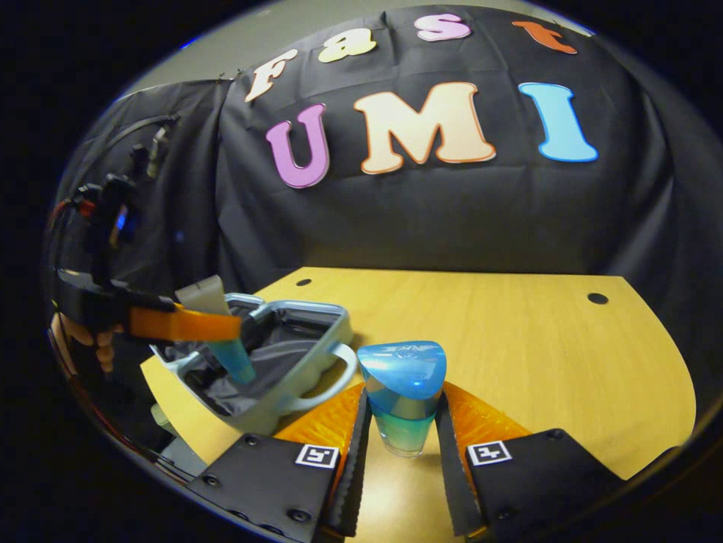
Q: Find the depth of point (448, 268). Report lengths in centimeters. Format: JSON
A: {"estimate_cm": 69.7}
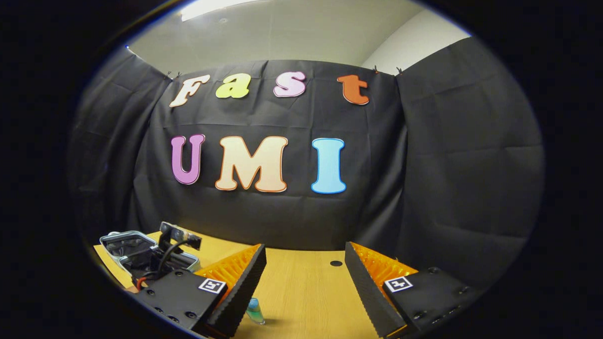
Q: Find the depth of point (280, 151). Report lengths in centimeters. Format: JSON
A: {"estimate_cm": 82.7}
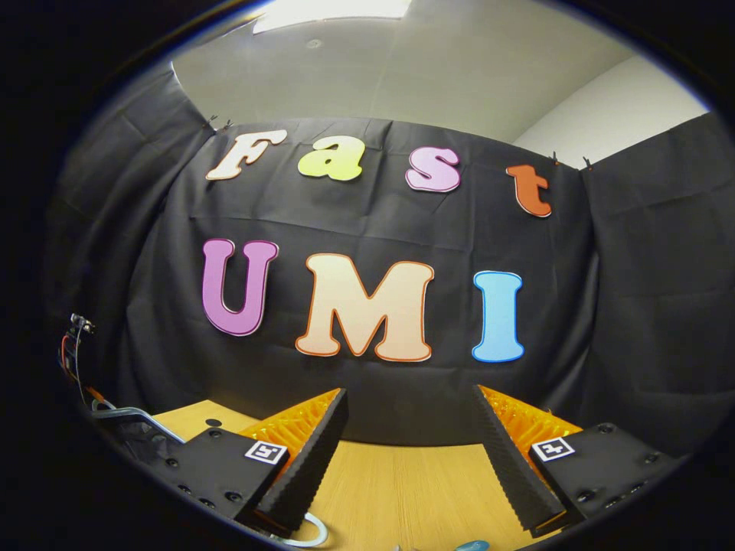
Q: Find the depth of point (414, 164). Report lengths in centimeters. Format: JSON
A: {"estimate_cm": 82.2}
